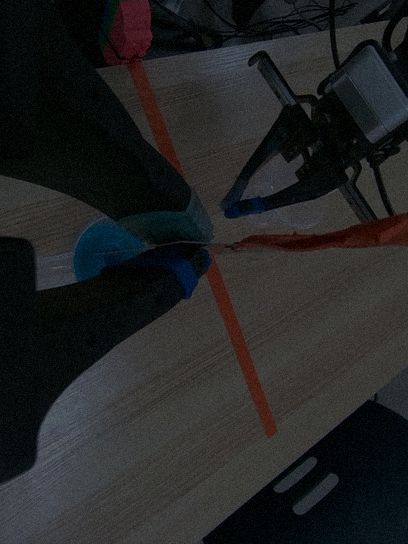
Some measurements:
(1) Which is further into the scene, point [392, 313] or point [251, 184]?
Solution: Point [392, 313] is the more distant one.
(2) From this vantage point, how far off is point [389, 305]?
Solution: Maybe 61.2cm.
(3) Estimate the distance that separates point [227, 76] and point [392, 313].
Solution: It's about 49.6cm.
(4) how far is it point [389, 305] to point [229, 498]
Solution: It comes to 42.9cm.
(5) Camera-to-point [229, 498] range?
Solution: I'd estimate 47.0cm.
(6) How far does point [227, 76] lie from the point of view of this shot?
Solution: Roughly 45.8cm from the viewpoint.
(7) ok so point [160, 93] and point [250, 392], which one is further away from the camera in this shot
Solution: I think point [250, 392].
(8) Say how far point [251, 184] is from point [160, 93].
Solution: Looks like 16.5cm.
